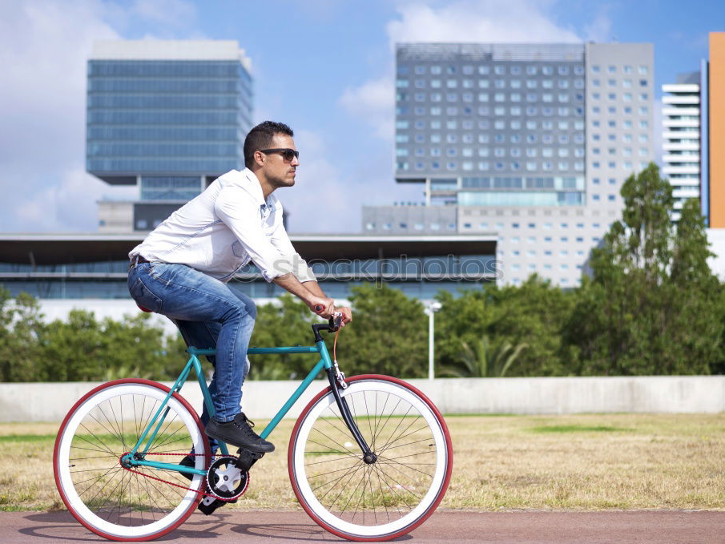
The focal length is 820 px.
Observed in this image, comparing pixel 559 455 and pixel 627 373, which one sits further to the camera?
pixel 627 373

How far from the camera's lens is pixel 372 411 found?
4.24 metres

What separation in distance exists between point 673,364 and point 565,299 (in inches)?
536

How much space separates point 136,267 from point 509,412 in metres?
17.5

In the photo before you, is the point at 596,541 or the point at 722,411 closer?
the point at 596,541

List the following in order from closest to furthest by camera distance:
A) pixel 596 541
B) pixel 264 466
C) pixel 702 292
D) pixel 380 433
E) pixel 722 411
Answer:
1. pixel 596 541
2. pixel 380 433
3. pixel 264 466
4. pixel 722 411
5. pixel 702 292

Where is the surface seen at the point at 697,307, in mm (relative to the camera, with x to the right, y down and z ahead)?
(9790, 1031, 23970)

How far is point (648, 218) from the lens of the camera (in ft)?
79.3

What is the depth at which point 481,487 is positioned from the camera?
217 inches

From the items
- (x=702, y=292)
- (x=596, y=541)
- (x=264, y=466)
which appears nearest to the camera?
(x=596, y=541)

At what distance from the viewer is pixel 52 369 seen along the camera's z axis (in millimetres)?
28976

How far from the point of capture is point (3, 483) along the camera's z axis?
584 cm

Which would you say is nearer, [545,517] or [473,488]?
[545,517]

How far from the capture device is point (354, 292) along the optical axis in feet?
106

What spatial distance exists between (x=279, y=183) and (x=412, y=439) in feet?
6.33

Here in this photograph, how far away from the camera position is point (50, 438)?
1222 cm

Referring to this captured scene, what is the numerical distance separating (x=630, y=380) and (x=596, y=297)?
568cm

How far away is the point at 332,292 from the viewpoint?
52.9 meters

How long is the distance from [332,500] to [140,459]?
987 mm

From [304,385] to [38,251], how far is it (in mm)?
57794

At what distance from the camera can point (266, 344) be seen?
31.5m

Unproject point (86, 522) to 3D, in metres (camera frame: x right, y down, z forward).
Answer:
(-1.32, 1.20, 3.95)

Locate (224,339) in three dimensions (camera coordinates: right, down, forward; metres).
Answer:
(-0.65, 0.32, 3.89)
